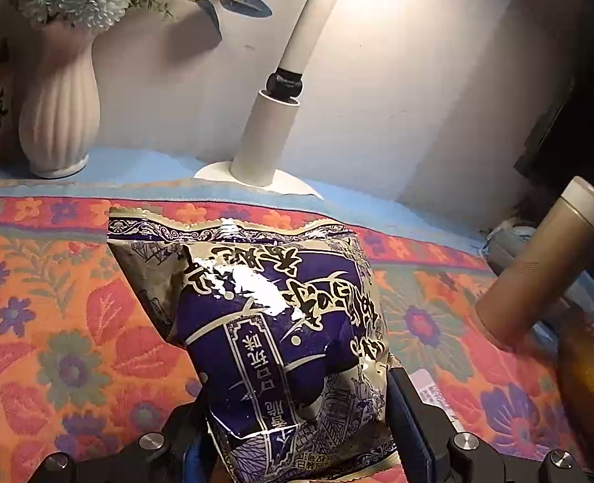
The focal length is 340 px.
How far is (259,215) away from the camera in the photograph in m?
0.301

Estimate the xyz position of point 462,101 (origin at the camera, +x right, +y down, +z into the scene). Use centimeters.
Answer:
(24.7, -22.2, 44.5)

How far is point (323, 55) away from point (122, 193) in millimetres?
280

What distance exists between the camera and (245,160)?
0.363m

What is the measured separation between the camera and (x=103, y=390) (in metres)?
0.151

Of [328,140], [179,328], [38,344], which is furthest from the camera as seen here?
[328,140]

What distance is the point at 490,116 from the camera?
468mm

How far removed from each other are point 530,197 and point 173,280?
743 mm

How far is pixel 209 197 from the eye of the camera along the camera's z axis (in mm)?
297

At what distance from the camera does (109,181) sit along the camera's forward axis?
321 mm

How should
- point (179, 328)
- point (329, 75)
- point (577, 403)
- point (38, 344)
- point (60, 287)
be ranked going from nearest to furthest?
point (179, 328) < point (38, 344) < point (60, 287) < point (577, 403) < point (329, 75)

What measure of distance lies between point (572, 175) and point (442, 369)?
17.72 inches

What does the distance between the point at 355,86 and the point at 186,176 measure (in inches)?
9.47

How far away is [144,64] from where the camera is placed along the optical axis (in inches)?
12.97

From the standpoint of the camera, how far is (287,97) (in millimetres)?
333

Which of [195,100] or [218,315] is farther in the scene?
[195,100]

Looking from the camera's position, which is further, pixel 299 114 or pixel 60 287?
pixel 299 114

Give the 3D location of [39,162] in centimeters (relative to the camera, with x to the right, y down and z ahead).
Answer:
(-26.5, -9.3, 27.3)

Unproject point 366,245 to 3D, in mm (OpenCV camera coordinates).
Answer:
(72, 4, 349)

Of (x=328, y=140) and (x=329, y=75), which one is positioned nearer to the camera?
(x=329, y=75)

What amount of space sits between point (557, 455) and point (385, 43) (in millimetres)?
449

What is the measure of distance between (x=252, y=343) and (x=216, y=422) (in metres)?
0.023

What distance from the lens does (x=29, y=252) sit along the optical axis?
0.646 feet
